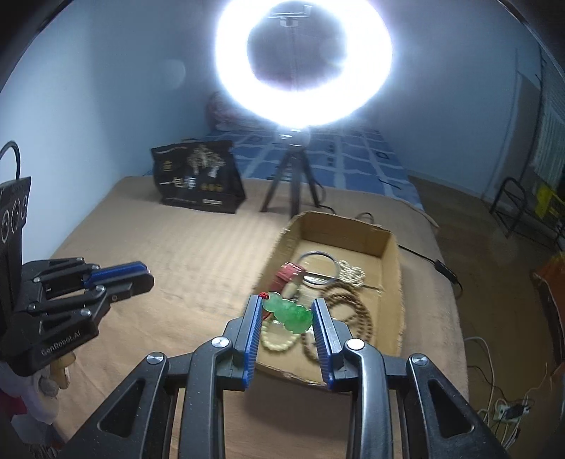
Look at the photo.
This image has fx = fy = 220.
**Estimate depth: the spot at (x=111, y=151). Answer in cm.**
52.5 cm

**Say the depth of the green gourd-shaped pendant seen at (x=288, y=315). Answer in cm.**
12.2 cm

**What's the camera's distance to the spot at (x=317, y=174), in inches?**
25.6 in

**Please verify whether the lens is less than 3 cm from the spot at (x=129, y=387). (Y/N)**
N

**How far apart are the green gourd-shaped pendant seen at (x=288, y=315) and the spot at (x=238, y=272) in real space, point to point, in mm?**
241 mm

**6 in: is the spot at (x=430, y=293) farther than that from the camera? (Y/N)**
Y

